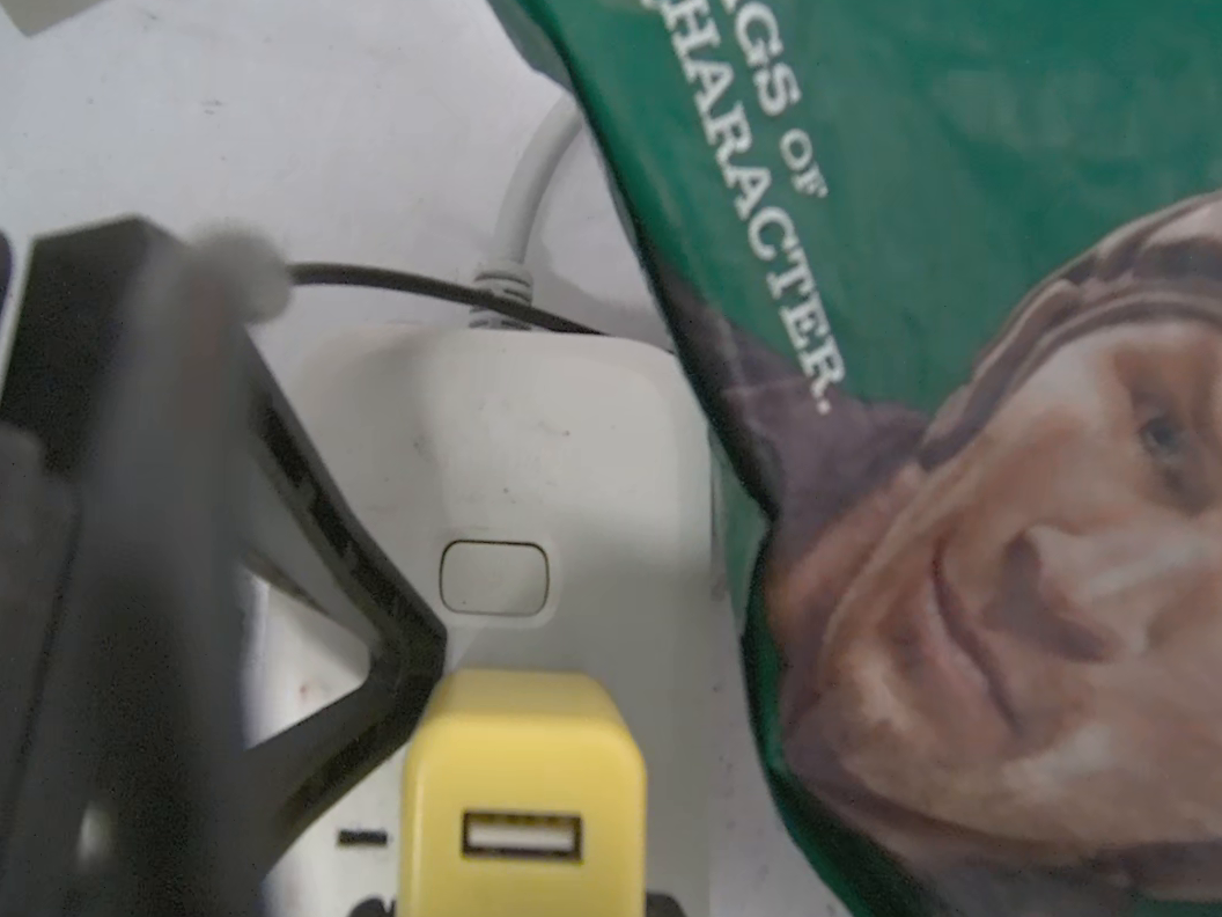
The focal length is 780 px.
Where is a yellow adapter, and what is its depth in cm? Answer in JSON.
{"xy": [524, 767], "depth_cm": 7.7}
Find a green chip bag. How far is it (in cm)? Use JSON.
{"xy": [1118, 130], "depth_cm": 8.9}
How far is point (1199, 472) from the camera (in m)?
0.081
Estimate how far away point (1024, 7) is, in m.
0.090
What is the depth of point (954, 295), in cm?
9.0
